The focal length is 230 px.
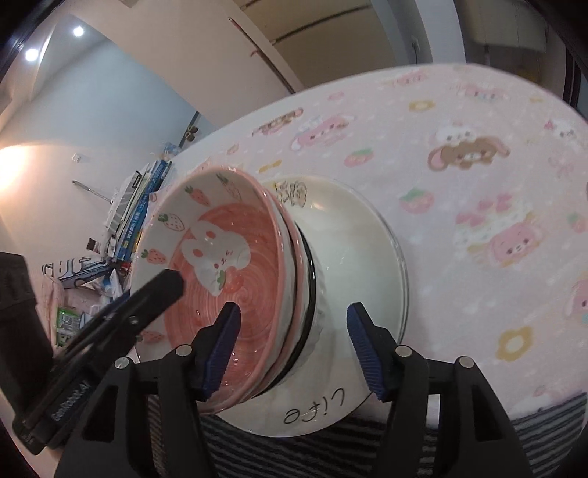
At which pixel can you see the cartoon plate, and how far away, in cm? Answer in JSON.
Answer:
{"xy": [352, 257], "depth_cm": 14.3}

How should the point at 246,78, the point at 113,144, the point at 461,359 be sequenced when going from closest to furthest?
the point at 461,359 < the point at 246,78 < the point at 113,144

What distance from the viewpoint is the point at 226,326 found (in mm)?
90

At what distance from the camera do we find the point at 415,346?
0.132m

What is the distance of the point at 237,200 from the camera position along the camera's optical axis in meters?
0.119

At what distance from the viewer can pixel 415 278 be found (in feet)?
0.491

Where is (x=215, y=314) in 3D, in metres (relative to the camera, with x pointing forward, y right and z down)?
(0.145, -0.054, 0.046)

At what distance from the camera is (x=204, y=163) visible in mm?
404

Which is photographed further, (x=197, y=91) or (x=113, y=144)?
(x=113, y=144)

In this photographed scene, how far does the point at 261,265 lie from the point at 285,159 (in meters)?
0.186

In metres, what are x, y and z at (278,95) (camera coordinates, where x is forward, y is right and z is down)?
(1.392, -0.116, -1.132)

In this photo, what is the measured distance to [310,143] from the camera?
26.4 centimetres

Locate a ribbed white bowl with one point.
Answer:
[319, 294]

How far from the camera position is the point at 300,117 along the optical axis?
0.986ft

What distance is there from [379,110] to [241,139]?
0.792 feet

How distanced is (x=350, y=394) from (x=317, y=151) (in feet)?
0.809

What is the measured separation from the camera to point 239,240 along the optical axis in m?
0.147

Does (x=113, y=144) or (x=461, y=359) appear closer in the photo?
(x=461, y=359)

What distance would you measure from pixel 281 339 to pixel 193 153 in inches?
20.66
